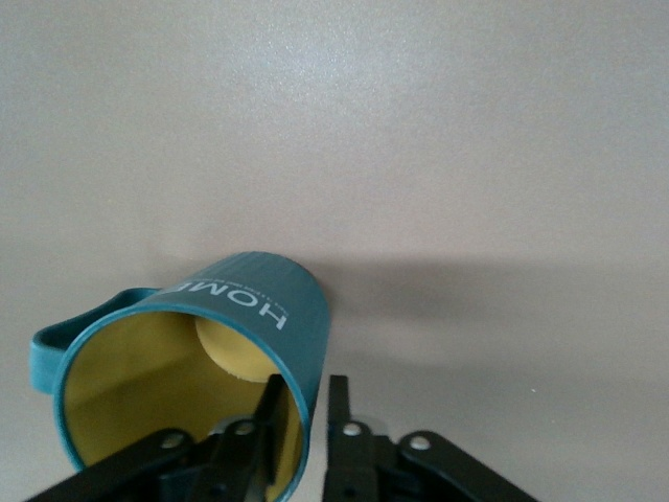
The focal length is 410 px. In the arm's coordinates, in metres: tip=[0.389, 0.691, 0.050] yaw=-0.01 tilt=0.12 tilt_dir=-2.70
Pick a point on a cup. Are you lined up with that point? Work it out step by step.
Cup: pixel (182, 356)
Going straight down, the gripper lands at: (310, 399)
Offset right in the image ≈ -0.074 m
Offset up in the image ≈ -0.001 m
Image right, in the arm's axes = (cos(yaw), sin(yaw)) = (cos(-0.01), sin(-0.01)) = (1.000, -0.010)
Image up, in the arm's axes = (-sin(yaw), cos(yaw)) = (0.010, 1.000)
Move = offset right × image right + offset up × image up = -0.074 × (1.000, -0.010) + (-0.001) × (0.010, 1.000) = (-0.074, 0.000) m
Target = tip + move = (0.389, 0.691) + (-0.074, 0.000) = (0.315, 0.691) m
Length of the move = √((-0.074)² + 0.000²) = 0.074 m
Lined up (within 0.02 m)? 0.074 ≥ 0.02, so no
